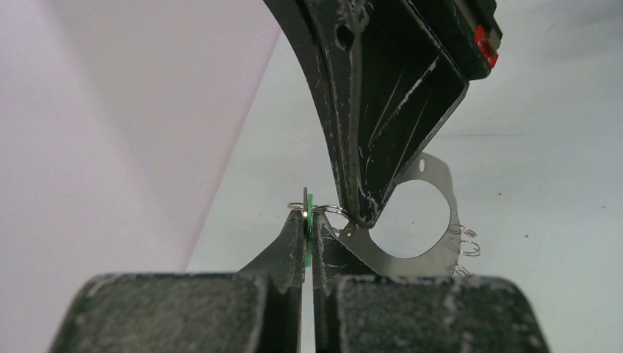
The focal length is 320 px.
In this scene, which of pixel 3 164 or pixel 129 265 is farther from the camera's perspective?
pixel 129 265

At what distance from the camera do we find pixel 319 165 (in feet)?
1.820

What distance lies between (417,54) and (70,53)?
0.658 metres

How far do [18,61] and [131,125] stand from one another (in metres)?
0.186

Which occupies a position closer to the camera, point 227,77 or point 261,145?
point 261,145

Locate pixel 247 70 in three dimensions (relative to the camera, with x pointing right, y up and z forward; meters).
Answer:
(-0.169, 0.273, 0.810)

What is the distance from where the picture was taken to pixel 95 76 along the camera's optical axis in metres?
0.583

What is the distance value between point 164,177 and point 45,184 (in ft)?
0.650

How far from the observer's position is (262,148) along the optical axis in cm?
69.8

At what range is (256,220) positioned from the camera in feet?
2.001

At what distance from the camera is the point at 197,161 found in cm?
72.6

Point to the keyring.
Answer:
(411, 266)

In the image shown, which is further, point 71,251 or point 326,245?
point 71,251

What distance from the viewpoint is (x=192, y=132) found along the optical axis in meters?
0.714

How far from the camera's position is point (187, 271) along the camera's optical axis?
2.305ft

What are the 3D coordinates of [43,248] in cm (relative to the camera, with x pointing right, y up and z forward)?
(-46.7, -12.4, 54.1)

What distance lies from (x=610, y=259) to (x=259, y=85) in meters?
0.745

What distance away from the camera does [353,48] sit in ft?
0.374
